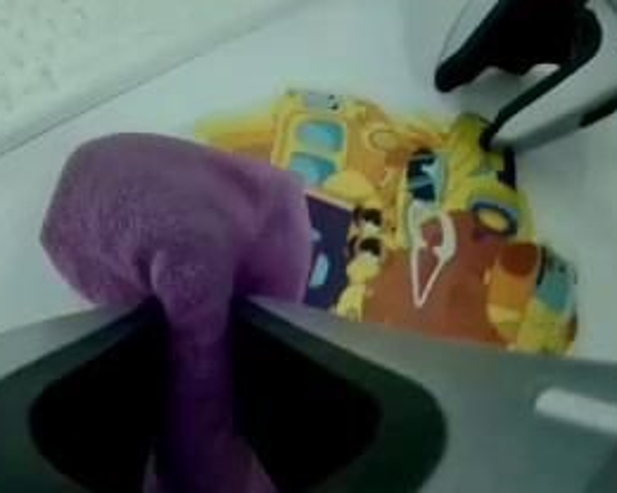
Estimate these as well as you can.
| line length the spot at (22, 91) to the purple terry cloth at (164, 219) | 110 mm. |
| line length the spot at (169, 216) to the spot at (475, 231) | 143 mm. |
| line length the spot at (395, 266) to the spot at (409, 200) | 35 mm. |
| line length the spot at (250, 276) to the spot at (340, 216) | 61 mm. |
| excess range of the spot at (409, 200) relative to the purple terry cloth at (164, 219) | 78 mm. |
